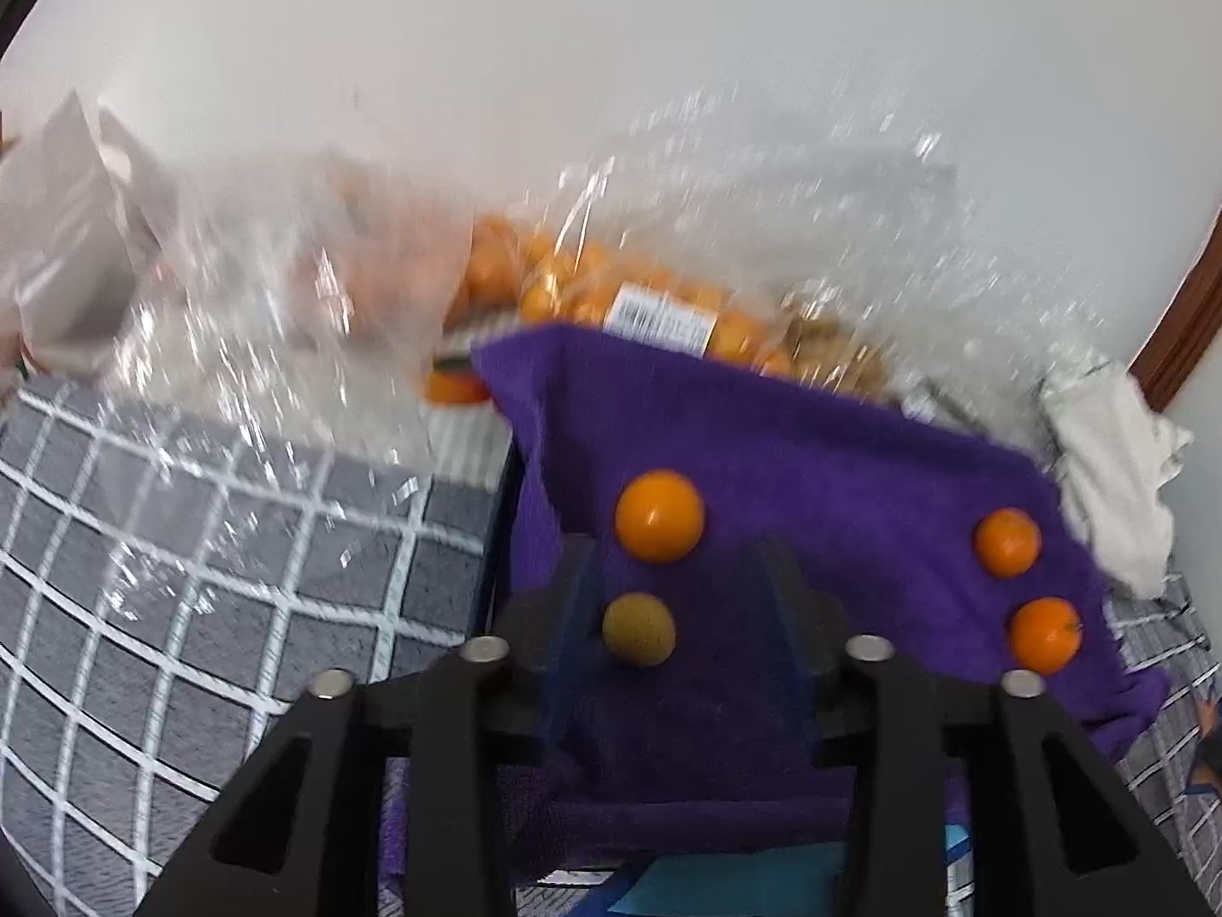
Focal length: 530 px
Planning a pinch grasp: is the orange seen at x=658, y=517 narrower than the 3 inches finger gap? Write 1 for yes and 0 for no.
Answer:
1
